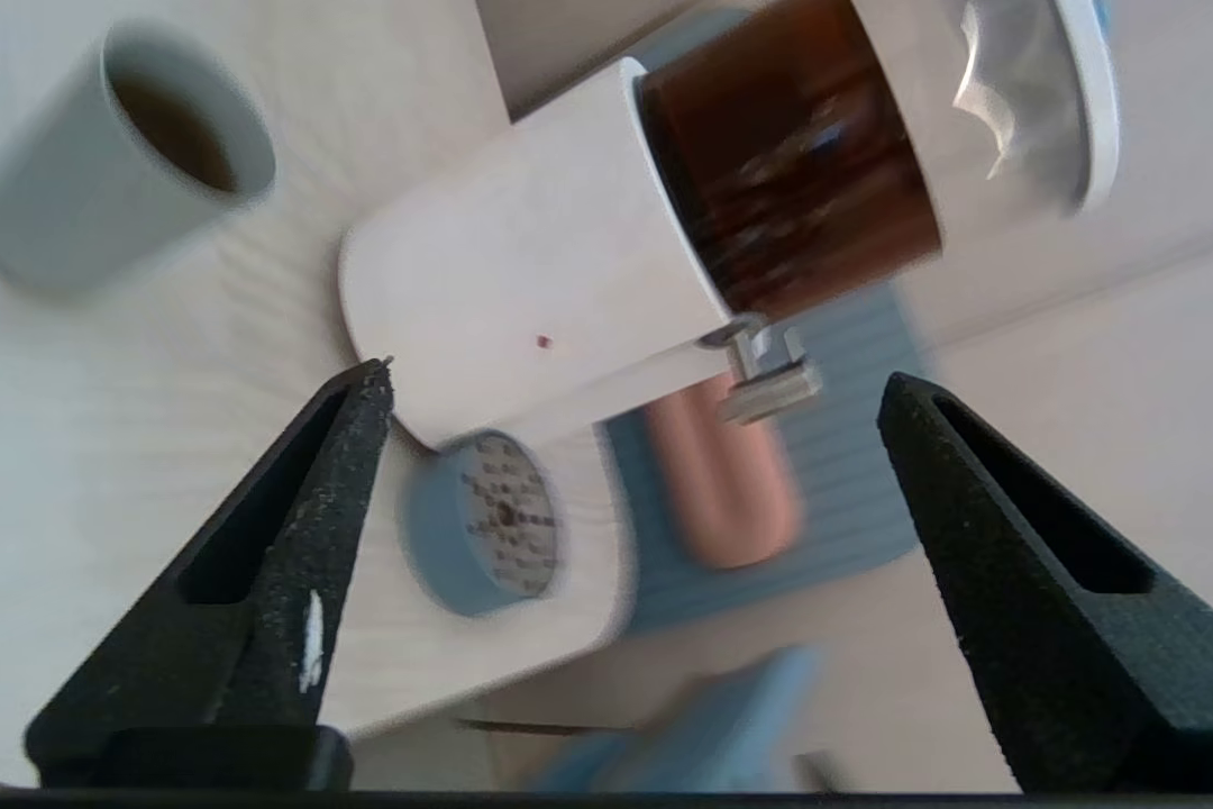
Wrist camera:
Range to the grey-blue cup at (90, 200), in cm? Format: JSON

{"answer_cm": 28.9}

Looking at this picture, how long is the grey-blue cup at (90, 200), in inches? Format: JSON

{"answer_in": 5.1}

